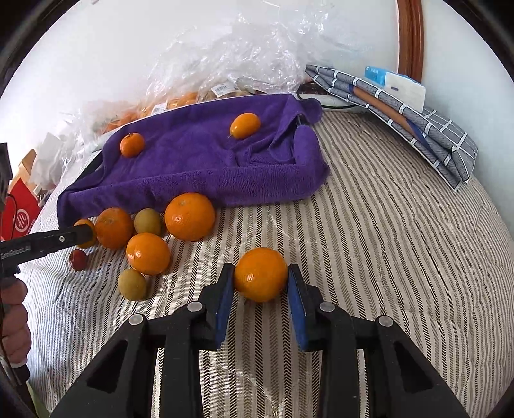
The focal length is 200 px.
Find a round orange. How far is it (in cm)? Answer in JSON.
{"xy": [261, 270], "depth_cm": 10.2}
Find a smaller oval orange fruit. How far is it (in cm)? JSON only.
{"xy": [132, 144], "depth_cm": 24.3}
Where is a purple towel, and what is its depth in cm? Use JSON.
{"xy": [190, 153], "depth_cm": 23.1}
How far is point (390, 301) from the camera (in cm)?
10.2
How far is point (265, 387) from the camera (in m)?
0.081
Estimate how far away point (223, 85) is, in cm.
32.7
